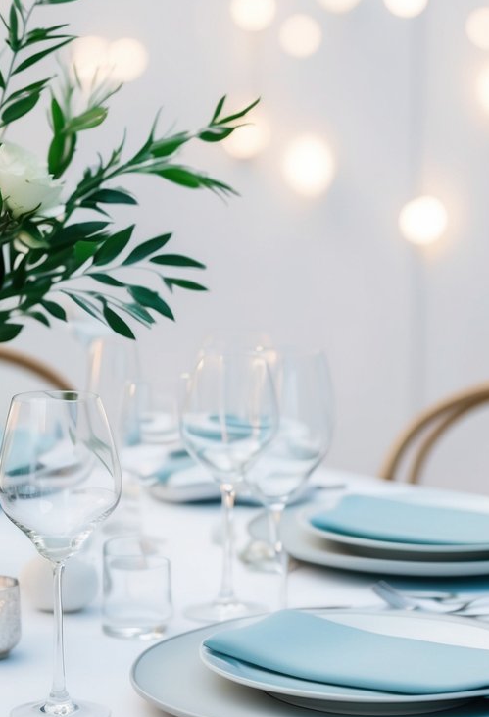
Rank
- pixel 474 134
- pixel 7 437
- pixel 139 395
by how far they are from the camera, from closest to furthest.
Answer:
pixel 7 437, pixel 139 395, pixel 474 134

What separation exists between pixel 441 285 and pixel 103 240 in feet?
6.82

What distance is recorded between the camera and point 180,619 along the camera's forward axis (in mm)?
1077

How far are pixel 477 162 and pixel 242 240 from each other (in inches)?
25.8

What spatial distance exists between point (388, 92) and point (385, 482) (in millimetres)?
1618

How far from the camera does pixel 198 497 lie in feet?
4.80

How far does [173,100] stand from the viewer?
10.4ft

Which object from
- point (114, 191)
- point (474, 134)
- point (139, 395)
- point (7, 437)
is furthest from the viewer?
point (474, 134)

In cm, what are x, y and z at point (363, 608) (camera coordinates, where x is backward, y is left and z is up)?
(-100, -10, -20)

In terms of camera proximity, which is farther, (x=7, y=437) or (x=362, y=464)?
(x=362, y=464)

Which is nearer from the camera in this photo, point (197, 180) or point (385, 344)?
point (197, 180)

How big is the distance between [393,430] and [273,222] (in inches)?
24.2

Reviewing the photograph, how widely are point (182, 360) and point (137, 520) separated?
1.93 metres

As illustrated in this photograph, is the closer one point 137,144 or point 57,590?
point 57,590

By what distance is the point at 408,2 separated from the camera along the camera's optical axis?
9.65ft

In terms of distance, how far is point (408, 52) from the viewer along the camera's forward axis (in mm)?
2954

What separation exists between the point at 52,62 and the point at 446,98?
100cm

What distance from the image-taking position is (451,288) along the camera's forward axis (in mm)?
2987

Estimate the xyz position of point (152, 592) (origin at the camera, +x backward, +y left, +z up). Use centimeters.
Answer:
(-106, 8, -20)

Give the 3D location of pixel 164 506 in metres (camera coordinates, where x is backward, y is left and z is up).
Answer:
(-1.46, 0.09, -0.17)

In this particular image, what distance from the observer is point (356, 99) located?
3.05 m

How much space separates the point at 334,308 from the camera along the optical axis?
3154 millimetres

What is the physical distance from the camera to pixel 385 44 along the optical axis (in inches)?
118
